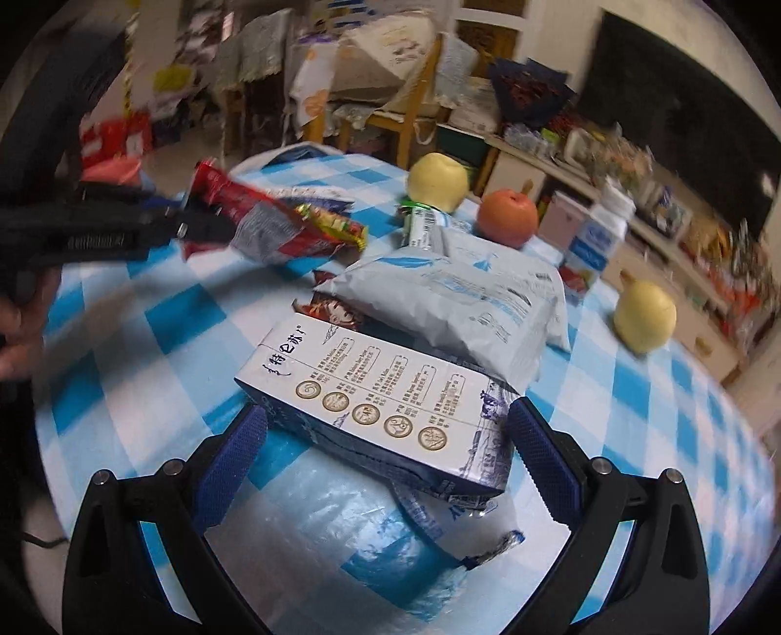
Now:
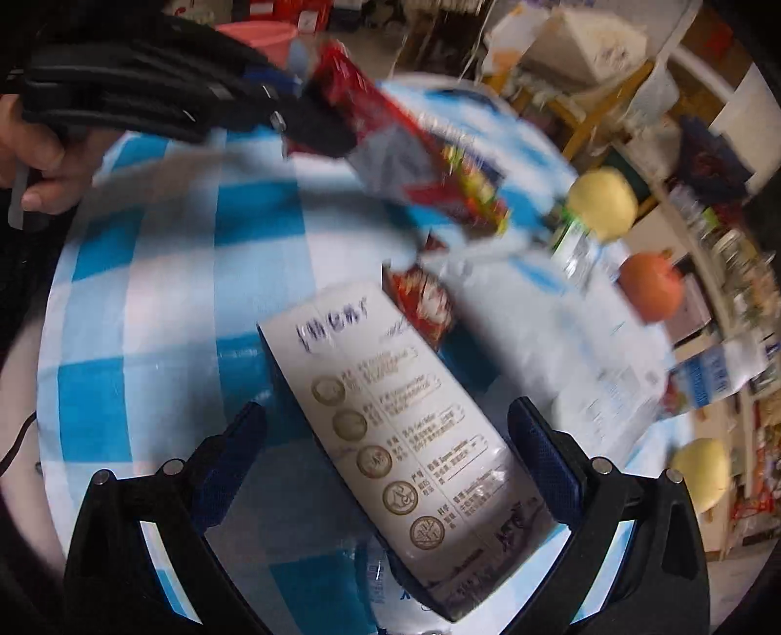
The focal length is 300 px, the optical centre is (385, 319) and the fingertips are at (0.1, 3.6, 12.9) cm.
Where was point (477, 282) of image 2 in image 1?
[357, 281]
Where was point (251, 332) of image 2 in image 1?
[226, 397]
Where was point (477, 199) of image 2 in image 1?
[334, 230]
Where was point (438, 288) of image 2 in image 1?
[336, 302]
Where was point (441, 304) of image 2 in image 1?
[344, 311]
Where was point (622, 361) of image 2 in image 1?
[504, 280]
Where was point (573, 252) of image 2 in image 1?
[423, 229]
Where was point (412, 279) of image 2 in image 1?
[316, 305]
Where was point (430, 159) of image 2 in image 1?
[289, 217]
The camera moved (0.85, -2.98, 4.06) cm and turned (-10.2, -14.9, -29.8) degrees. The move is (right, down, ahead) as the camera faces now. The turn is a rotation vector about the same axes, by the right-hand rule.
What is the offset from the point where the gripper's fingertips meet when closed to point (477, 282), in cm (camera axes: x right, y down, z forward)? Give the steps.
In image 1: (357, 281)
Lens distortion: small
With the camera's turn undone = (357, 281) rotated by (10.2, 14.9, 29.8) degrees = (471, 237)
Shift in y = 237 - 282 = -45 px
Pixels from centre = 237 - 319 = -82 px
Depth = (focal length × move down - pixels from centre × move ahead) / shift = (300 × (-2.98) - (-82) × 4.06) / (-45) = (-894 - (-332.92)) / (-45) = -561.08 / (-45) = 12.5 cm
Right of the camera ≈ 4.0 cm
Down from the camera ≈ -1.6 cm
Offset = (right, down, depth) - fingertips = (4.0, -1.6, 12.5) - (0.1, 3.6, 12.9) = (3.9, -5.2, -0.4) cm
Would closing now pinch that exact spot? no
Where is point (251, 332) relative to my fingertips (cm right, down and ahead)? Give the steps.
In image 1: (226, 397)
Lens distortion: too large to triangulate
Depth by eye ≈ 13.4 cm
Right of the camera ≈ -6.5 cm
Down from the camera ≈ 0.6 cm
Offset = (right, down, depth) - fingertips = (-6.5, 0.6, 13.4) - (0.1, 3.6, 12.9) = (-6.6, -3.0, 0.5) cm
Would closing now pinch that exact spot? no
